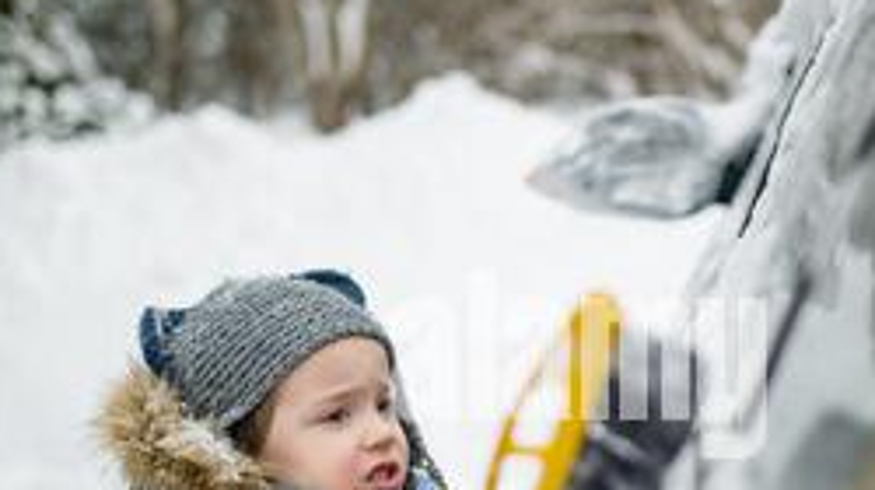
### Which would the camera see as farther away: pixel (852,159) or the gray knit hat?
The gray knit hat.

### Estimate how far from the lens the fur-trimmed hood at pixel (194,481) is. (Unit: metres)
1.57 metres.

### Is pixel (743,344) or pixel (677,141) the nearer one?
Pixel (743,344).

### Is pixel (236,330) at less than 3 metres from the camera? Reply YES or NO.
YES.

